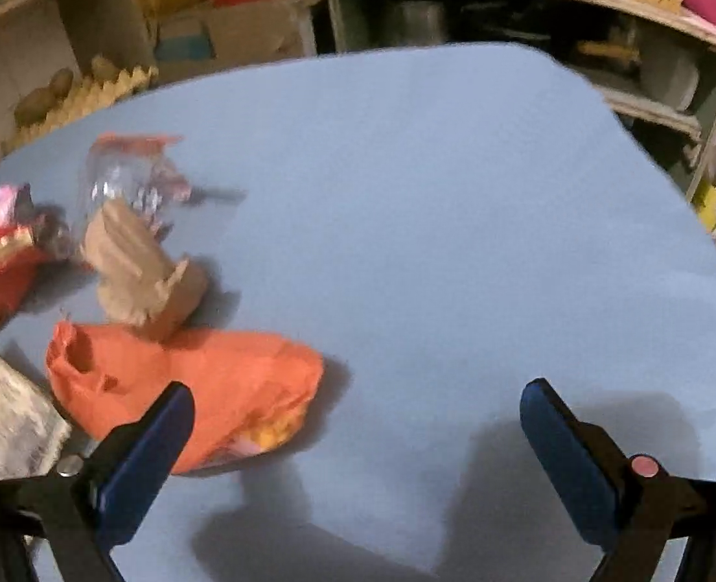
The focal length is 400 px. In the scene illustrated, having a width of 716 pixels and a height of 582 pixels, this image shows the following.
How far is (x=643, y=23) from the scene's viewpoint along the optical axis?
0.48m

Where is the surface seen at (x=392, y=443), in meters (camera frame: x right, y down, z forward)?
(0.012, 0.054, 0.134)

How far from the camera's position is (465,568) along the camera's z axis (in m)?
0.10

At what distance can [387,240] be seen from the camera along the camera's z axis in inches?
7.63

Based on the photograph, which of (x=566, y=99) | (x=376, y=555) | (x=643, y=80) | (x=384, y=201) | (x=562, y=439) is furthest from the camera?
(x=643, y=80)

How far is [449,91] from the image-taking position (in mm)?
287

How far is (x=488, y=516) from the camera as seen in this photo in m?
0.11

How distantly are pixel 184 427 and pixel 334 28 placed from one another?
732 millimetres

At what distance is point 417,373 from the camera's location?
150mm

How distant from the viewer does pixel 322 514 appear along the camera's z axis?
0.12m

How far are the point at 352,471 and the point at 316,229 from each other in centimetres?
12.2

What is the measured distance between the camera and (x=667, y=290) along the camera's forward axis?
0.506ft

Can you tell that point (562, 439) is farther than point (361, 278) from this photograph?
No

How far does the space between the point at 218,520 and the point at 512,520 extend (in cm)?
10.1

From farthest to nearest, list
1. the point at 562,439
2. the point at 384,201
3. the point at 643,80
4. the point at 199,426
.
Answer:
the point at 643,80
the point at 384,201
the point at 199,426
the point at 562,439

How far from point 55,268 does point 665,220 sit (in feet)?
1.27

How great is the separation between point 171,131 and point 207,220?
0.471 ft

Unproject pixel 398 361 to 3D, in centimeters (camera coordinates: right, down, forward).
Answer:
(1.6, 2.7, 15.4)

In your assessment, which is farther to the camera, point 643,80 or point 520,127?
point 643,80

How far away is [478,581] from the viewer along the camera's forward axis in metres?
0.10

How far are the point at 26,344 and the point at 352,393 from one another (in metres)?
0.20

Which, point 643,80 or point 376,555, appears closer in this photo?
point 376,555

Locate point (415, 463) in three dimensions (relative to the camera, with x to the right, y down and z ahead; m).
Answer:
(0.020, 0.060, 0.128)
